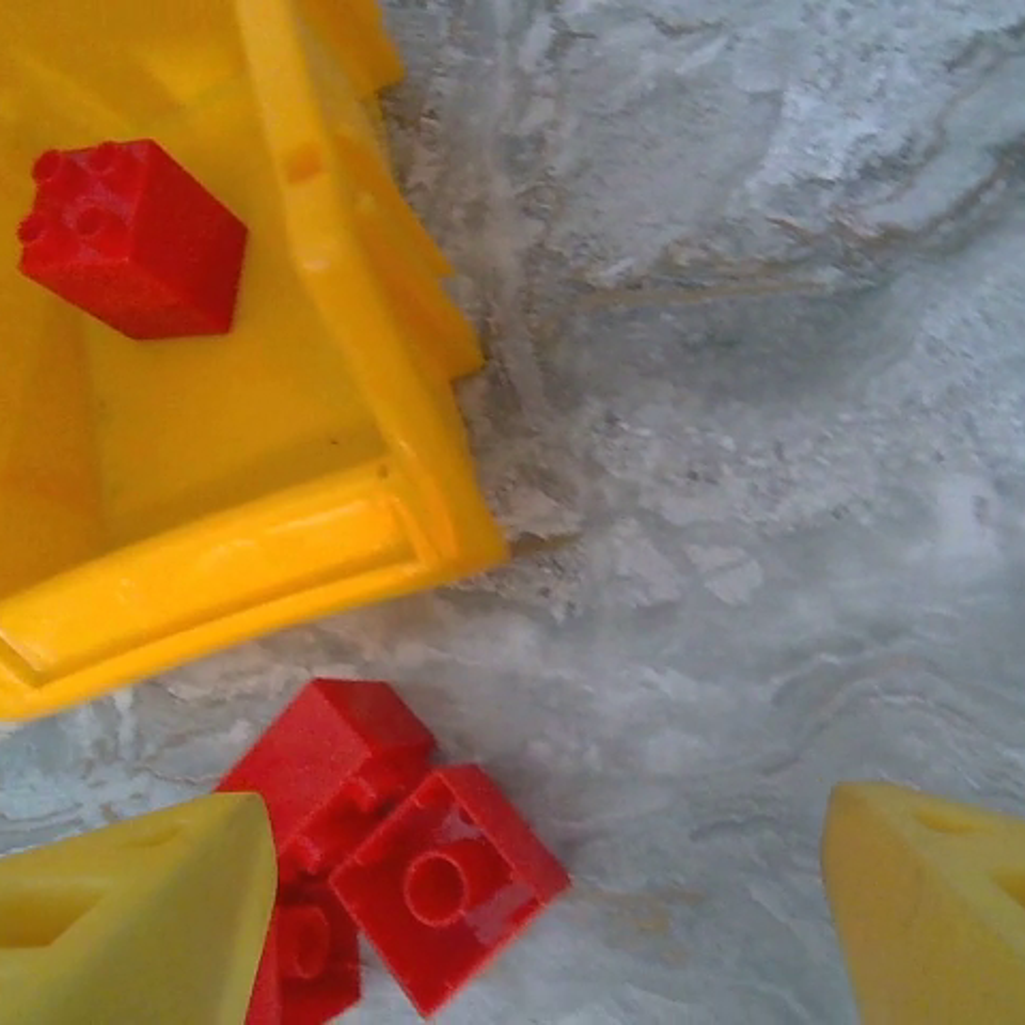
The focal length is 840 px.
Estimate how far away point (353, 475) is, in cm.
15.3
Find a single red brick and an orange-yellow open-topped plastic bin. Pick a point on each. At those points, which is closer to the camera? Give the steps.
Single red brick: pixel (131, 235), depth ≈ 18.9 cm
Orange-yellow open-topped plastic bin: pixel (355, 342), depth ≈ 13.2 cm
Depths: 13.2 < 18.9
Answer: orange-yellow open-topped plastic bin
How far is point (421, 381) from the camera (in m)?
0.138
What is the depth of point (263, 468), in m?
0.208
